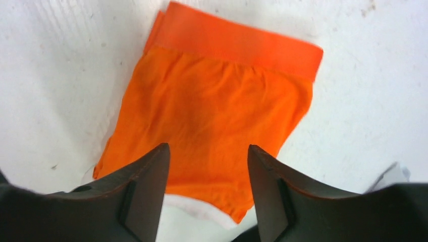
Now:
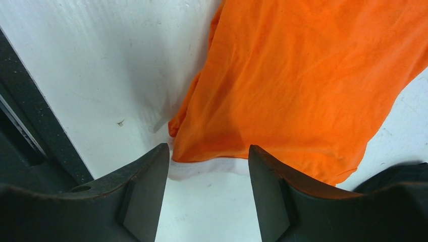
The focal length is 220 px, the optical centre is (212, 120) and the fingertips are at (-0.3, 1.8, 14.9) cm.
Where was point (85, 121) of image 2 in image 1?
[22, 166]
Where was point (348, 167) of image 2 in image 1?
[248, 198]
